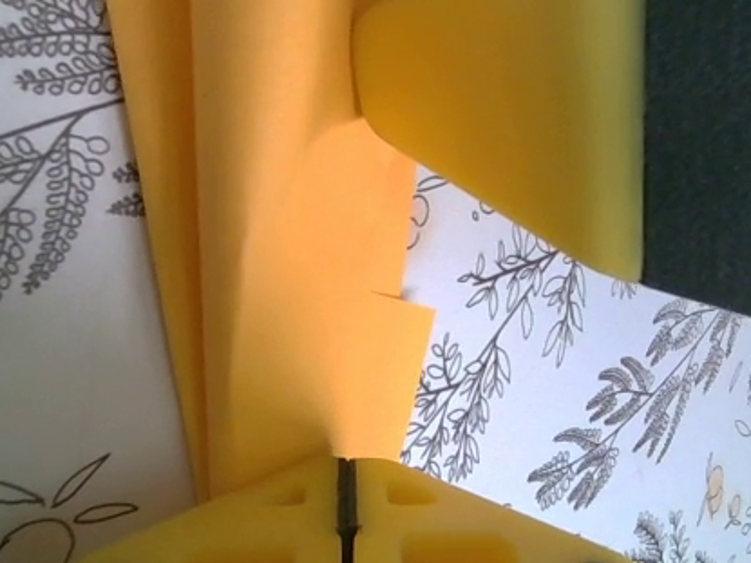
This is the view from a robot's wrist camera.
Q: how far are the fingertips from the folded orange sheet at <274, 142>? I need it in cm. 4.8 centimeters.
